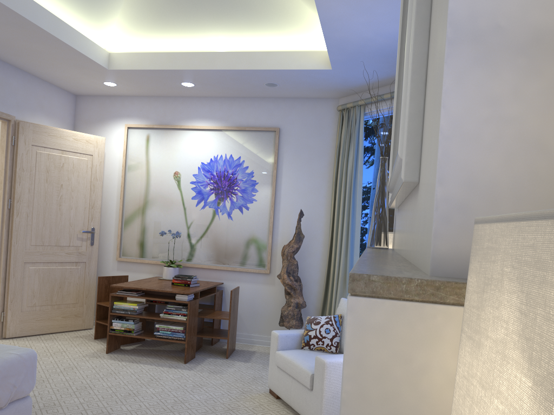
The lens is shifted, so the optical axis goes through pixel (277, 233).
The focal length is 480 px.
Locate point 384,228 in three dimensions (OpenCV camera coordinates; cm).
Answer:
(40, -2, 178)

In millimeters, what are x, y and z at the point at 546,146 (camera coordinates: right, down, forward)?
(336, -109, 598)

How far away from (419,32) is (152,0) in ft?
11.8

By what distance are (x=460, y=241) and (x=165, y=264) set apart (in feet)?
15.1

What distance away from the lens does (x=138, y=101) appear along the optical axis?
5111 millimetres

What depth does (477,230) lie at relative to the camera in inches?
17.2

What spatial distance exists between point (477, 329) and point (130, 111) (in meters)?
5.21

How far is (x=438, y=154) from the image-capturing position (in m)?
0.62

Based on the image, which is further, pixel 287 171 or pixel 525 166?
pixel 287 171

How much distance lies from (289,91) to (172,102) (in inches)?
51.1

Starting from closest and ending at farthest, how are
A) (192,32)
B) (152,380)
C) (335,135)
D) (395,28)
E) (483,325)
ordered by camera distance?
(483,325) → (395,28) → (152,380) → (192,32) → (335,135)

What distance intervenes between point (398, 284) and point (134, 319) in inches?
155

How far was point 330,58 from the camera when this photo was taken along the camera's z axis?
363 centimetres

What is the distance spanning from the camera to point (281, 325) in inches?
179

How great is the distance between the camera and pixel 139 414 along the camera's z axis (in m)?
2.91

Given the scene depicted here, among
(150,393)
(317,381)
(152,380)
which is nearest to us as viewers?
(317,381)

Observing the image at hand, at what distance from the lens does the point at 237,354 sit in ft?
14.6

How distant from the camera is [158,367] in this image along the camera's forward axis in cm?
387

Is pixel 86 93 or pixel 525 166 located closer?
pixel 525 166

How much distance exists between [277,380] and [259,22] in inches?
110

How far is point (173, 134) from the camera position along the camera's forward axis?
5.02 meters

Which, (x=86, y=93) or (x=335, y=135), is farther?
(x=86, y=93)

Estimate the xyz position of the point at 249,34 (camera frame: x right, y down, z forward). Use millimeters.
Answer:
(-233, -1661, 4007)
